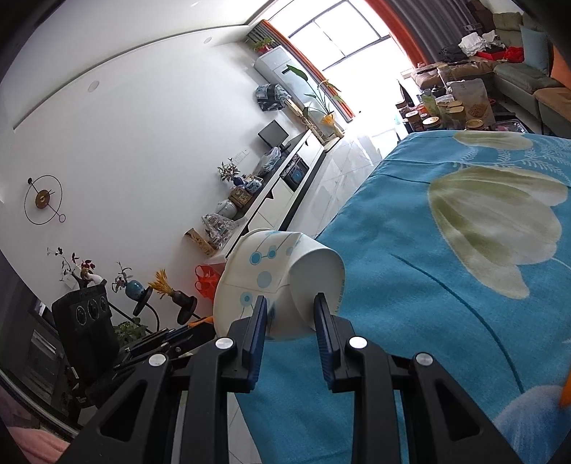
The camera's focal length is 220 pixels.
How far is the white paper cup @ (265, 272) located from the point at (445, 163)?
0.24 m

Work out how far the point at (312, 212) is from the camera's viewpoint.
1.99 m

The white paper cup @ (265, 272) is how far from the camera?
0.13 m

